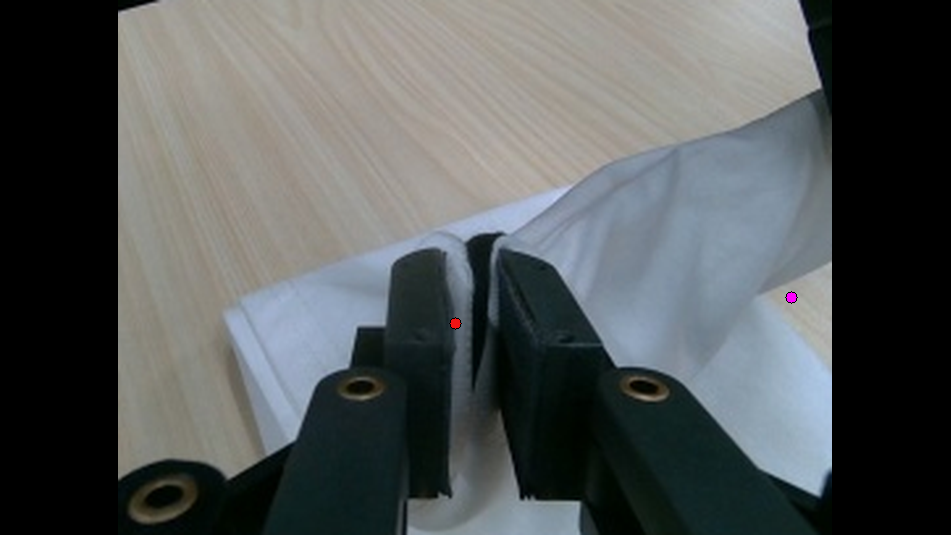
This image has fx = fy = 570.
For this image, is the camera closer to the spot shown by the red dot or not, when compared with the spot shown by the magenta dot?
Yes.
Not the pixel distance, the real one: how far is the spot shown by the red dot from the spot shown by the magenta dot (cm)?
19.9 centimeters or so.
